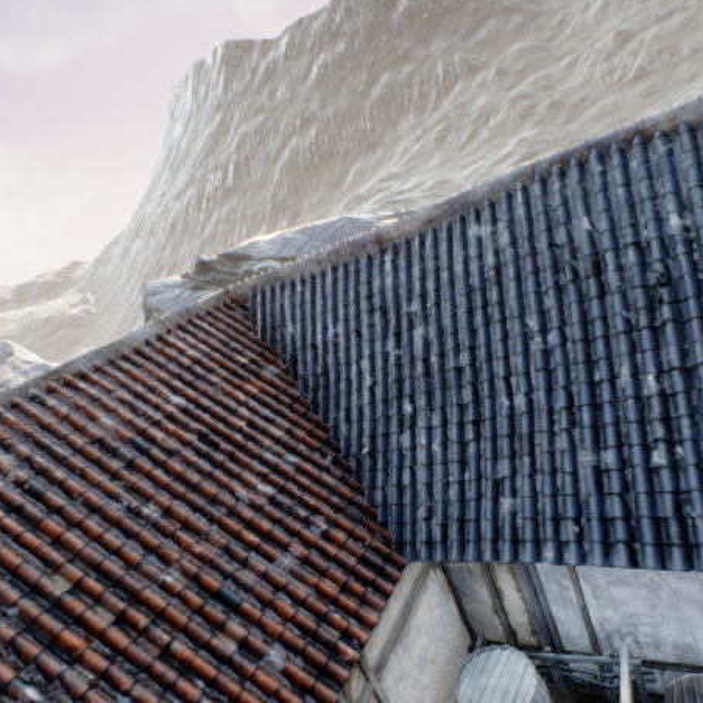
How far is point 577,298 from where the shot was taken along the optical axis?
4.68m

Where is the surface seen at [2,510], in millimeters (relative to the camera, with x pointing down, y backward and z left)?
(1362, -4294, 2930)

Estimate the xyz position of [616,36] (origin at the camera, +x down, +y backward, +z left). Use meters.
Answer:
(-36.75, -61.13, -31.46)

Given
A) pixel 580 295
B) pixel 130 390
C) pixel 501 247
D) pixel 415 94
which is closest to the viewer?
pixel 580 295

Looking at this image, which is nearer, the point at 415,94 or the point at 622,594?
the point at 622,594

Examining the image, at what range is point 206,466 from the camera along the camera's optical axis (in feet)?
17.1

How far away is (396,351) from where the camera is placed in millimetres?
5829

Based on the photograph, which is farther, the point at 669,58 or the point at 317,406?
the point at 669,58

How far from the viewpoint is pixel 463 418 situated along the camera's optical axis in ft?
16.7

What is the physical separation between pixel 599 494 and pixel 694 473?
739 millimetres

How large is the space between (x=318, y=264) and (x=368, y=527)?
141 inches

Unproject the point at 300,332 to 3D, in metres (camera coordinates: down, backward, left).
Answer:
(-0.22, -6.87, 0.68)

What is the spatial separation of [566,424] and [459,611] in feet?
10.3

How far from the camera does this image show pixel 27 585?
3.87 metres

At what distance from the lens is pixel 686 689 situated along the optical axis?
450cm

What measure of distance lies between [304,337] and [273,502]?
2.47 m

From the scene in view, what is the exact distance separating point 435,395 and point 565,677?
410 cm

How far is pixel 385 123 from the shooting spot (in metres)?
83.3

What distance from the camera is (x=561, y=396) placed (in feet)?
14.8

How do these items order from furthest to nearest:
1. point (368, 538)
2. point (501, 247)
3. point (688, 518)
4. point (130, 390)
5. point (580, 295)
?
point (130, 390)
point (501, 247)
point (368, 538)
point (580, 295)
point (688, 518)

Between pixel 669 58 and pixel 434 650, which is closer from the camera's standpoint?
pixel 434 650

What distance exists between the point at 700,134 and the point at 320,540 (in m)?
5.14

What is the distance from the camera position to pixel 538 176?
5242 mm
